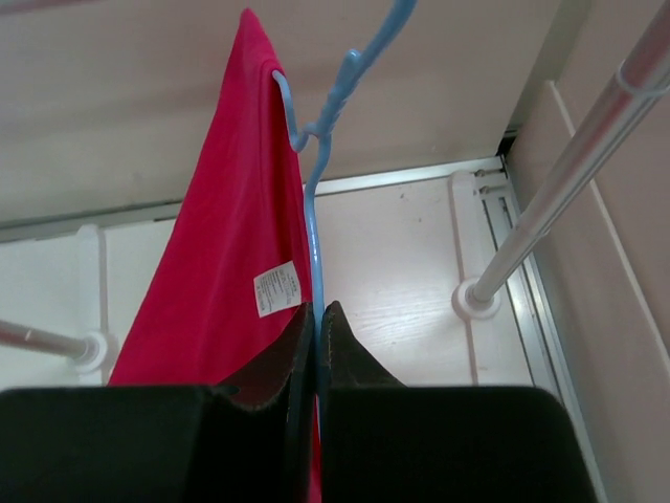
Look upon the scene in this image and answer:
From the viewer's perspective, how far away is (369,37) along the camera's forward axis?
418 millimetres

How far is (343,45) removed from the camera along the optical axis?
0.423 metres

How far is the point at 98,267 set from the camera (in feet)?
1.921

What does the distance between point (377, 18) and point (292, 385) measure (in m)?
0.414

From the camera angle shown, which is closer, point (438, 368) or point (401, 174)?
point (438, 368)

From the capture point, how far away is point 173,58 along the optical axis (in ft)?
1.342

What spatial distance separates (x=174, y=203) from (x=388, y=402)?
0.666 metres

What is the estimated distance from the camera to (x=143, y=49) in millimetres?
396

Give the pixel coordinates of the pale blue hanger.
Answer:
(311, 199)

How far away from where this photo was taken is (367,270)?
57.6 centimetres

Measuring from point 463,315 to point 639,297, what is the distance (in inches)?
7.73

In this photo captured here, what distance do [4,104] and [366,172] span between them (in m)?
0.445

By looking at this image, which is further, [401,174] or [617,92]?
[401,174]

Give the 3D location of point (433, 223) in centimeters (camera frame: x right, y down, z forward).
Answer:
(13.9, -4.4, 59.3)

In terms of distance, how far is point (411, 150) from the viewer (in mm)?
598

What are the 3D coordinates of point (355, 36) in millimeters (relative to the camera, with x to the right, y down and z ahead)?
(18, -220, 414)

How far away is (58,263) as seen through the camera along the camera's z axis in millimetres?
612

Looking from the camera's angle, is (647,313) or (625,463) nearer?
(647,313)
